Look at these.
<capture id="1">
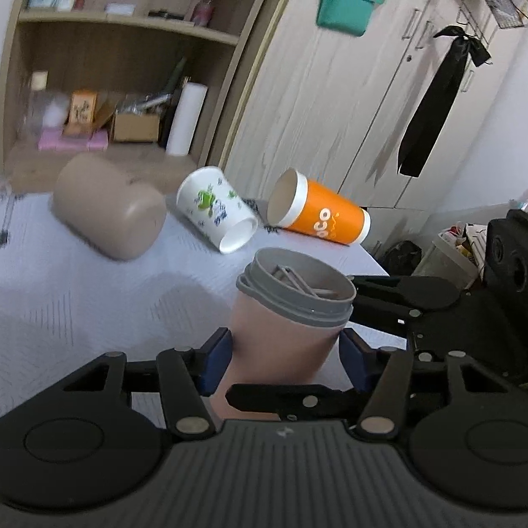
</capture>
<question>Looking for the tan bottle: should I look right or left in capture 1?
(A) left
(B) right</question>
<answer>A</answer>
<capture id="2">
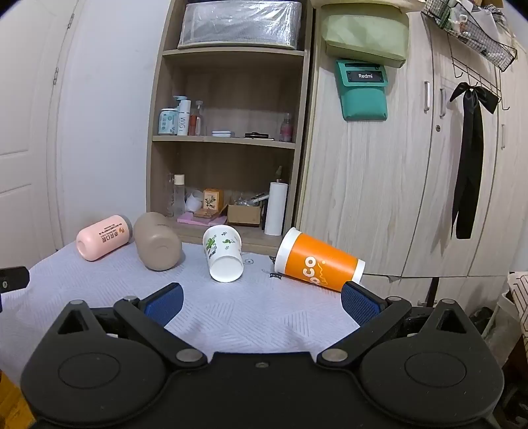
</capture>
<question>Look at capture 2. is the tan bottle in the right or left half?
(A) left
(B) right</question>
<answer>A</answer>
